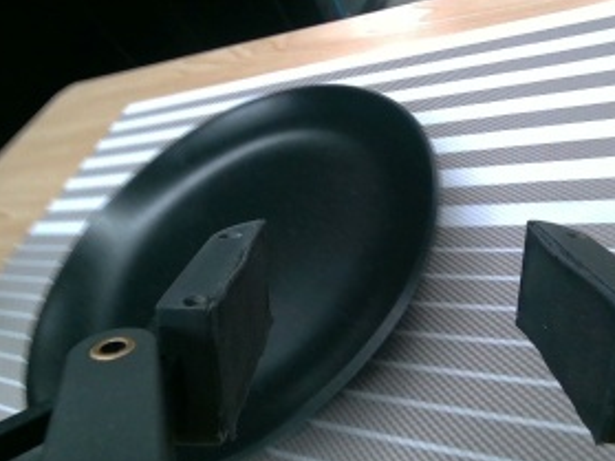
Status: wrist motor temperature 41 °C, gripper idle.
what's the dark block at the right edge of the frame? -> one of the gripper's fingers
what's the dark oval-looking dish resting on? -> It's resting on a striped placemat.
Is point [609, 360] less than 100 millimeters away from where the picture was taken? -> yep
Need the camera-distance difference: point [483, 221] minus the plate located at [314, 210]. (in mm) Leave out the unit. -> -46
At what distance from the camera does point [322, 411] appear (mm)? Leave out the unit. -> 177
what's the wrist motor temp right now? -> The wrist motor is at 41 °C.
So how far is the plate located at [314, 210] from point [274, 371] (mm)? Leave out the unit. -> 81
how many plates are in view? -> just one
